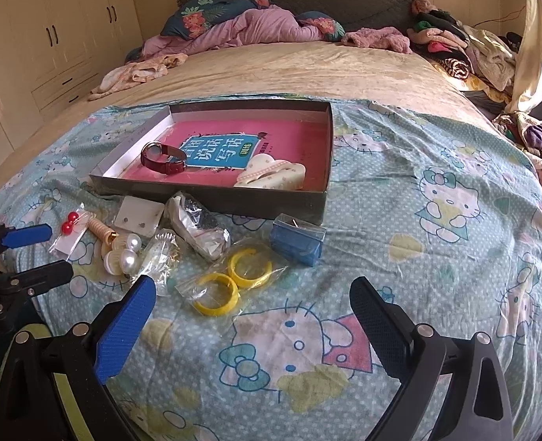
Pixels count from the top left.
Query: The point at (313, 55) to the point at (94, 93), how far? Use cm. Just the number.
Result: 109.1
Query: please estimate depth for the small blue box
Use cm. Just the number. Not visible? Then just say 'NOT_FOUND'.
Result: 19.0
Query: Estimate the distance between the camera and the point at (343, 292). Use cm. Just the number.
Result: 18.0
